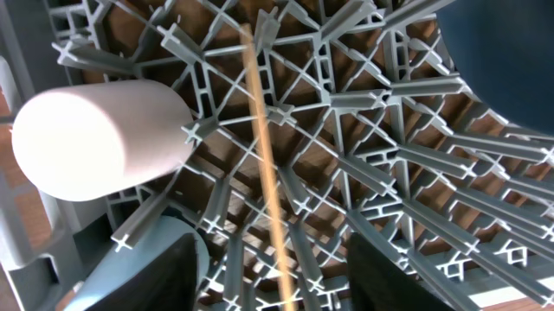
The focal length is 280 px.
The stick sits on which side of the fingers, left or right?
Left

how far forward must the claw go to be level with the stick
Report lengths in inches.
Roughly 6.1 inches

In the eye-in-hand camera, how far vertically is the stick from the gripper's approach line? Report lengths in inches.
1.7 inches up

